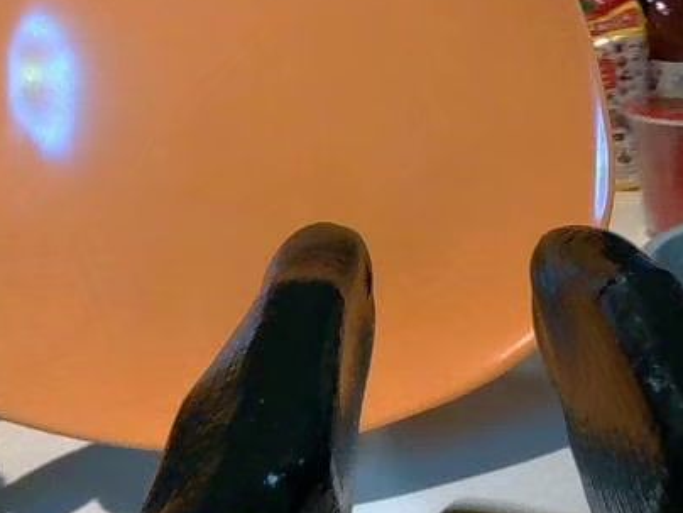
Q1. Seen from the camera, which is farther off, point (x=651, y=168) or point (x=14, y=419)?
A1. point (x=651, y=168)

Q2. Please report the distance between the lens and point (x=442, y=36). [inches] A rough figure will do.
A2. 9

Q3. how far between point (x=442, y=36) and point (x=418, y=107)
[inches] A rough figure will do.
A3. 1

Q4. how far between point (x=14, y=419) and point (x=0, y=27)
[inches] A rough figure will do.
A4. 5

